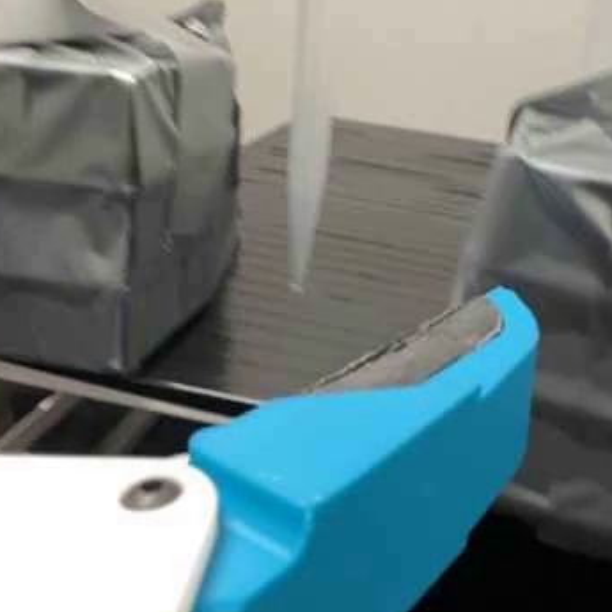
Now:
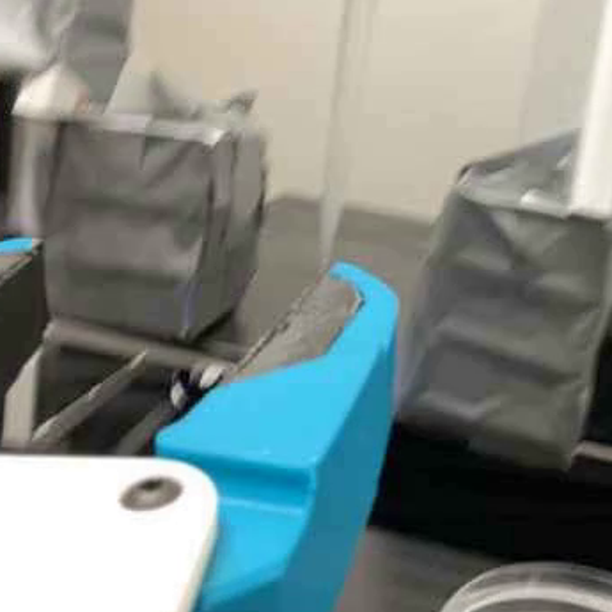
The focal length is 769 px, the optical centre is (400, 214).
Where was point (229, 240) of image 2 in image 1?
[179, 221]
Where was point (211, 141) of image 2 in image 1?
[132, 78]
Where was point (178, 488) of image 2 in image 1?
on the gripper
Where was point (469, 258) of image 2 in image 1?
[533, 268]
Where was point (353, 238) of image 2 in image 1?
[383, 175]
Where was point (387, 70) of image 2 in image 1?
out of view
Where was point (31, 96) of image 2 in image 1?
out of view
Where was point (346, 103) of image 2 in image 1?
[320, 15]
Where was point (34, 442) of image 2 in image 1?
out of view
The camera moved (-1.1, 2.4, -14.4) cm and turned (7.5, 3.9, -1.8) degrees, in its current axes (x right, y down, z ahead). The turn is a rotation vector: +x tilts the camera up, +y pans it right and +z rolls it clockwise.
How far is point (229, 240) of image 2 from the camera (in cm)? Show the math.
In image 1: (179, 221)
Lens distortion: small
With the camera's turn undone = (179, 221) rotated by (-7.5, -3.9, 1.8) degrees = (117, 316)
Shift in x = 117 - 229 = -112 px
Pixels from centre = 117 - 400 = -283 px
Depth = (focal length × move right - pixels from centre × move ahead) / shift = (769 × (-1.1) - (-283) × (-14.4)) / (-112) = (-845.9 - 4075.2) / (-112) = -4921.1 / (-112) = 43.9 cm
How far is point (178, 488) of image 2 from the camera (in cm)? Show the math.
In image 1: it moves with the camera, so can't triangulate
Depth by eye ≈ 6.5 cm
